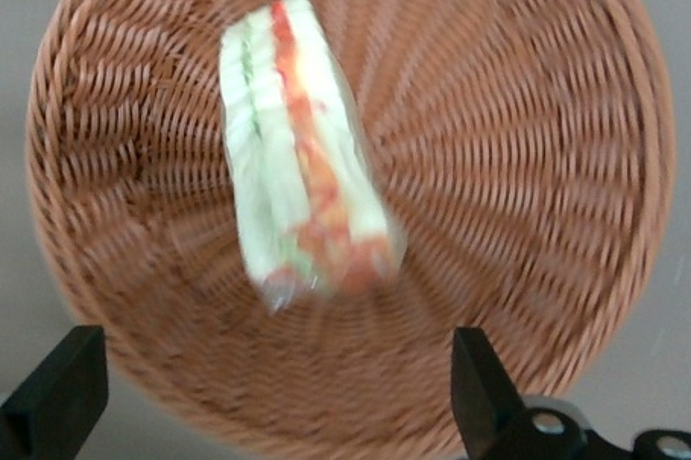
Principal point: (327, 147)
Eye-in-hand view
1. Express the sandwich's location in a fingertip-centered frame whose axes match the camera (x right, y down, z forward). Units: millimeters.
(3, -50, 45)
